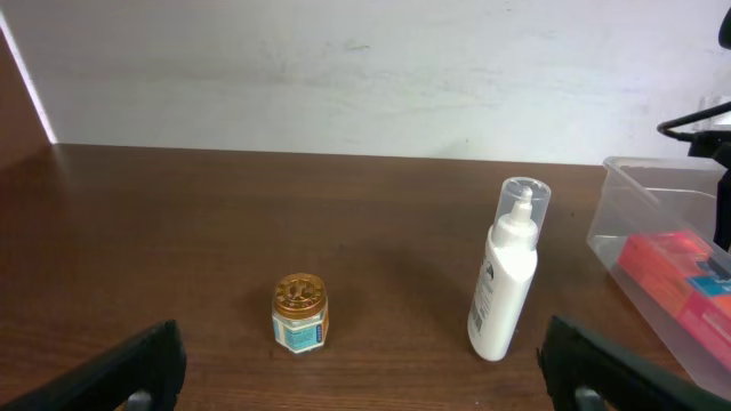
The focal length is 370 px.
The photo places the spot at <56, 133> at a depth of 644mm.
The photo places the spot at <11, 193> at a depth of 498mm.
The spot at <18, 354> appears at a camera distance of 284mm.
Of the pair the spot at <347, 136> and the spot at <613, 283>, the one farther out is the spot at <347, 136>.
The depth of the spot at <233, 128> is 626mm.
The photo places the spot at <621, 225> at a depth of 360mm.
